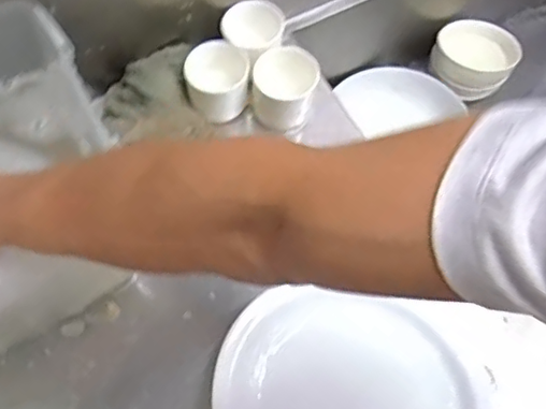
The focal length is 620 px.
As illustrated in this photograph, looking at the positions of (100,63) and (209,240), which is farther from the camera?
(100,63)

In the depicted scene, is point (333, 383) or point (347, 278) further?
point (333, 383)

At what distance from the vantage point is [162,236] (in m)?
0.342

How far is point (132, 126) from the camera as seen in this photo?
641 millimetres

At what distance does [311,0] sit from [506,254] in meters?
0.865

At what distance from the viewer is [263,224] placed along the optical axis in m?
0.303

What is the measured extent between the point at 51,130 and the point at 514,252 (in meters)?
0.437

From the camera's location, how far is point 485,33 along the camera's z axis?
0.937 m

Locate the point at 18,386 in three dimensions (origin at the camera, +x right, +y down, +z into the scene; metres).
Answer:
(-0.236, 0.171, 0.555)

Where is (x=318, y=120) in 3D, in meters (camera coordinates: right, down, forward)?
(0.050, -0.095, 0.711)

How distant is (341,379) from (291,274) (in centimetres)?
26.3

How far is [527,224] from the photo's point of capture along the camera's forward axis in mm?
228

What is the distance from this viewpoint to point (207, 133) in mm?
668

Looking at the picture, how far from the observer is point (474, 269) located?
0.792 ft

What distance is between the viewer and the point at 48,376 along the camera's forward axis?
566mm

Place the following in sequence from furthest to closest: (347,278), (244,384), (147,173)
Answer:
(244,384), (147,173), (347,278)

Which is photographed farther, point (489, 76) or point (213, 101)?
point (489, 76)

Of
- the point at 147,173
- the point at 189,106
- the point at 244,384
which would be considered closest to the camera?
the point at 147,173

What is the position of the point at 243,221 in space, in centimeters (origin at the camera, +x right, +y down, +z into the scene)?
(-1.5, 0.8, 30.9)

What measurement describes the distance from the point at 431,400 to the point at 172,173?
339mm

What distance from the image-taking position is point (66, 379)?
56.8cm

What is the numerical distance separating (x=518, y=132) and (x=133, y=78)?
0.481m

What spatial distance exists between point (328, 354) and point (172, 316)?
164 mm
